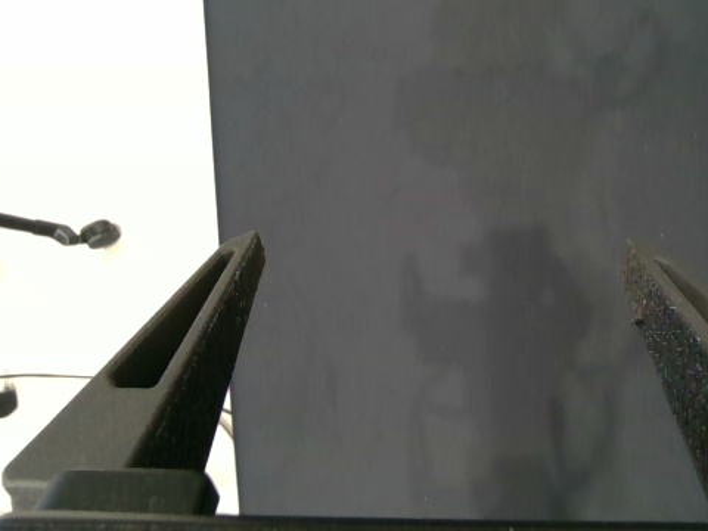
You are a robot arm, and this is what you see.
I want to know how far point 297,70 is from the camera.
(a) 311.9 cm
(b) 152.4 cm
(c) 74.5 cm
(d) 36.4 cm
d
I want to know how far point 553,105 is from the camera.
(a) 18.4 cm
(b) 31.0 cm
b
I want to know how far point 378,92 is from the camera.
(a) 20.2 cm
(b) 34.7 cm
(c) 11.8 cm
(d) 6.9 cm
b
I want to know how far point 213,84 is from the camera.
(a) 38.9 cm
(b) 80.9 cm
a
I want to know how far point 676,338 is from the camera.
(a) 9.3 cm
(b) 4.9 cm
a
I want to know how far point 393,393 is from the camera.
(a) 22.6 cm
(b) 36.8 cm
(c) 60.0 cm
b
